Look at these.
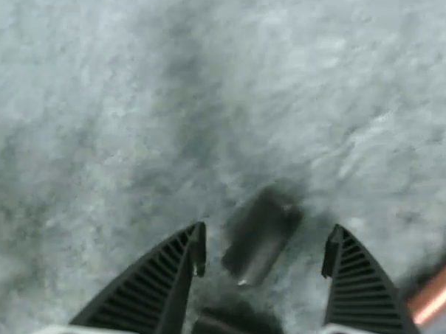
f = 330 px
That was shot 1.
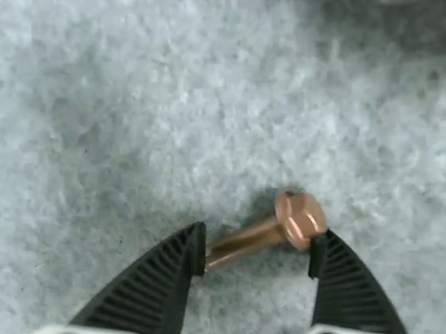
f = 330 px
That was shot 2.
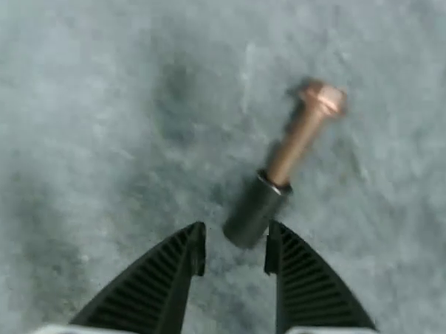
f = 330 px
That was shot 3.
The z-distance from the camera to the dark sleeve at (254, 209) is 151 mm.
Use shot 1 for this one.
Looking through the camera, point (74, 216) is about 173 mm away.
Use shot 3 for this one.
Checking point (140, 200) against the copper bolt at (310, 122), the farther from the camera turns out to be point (140, 200).
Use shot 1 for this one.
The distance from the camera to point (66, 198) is 177 mm.
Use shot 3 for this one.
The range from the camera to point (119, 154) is 196 mm.
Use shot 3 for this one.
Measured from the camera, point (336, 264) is 141 mm away.
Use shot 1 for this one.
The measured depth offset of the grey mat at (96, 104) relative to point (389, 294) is 90 mm.
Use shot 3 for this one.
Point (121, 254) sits 205 mm from the camera.
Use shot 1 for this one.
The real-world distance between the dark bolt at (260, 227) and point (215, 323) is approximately 40 mm.
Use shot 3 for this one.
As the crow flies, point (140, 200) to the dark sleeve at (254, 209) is 74 mm.
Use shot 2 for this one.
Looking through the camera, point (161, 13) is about 111 mm away.
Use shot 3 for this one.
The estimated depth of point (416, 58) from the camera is 118 mm.
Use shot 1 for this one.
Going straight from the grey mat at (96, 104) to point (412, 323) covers 165 mm.
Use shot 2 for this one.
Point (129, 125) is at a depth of 126 mm.
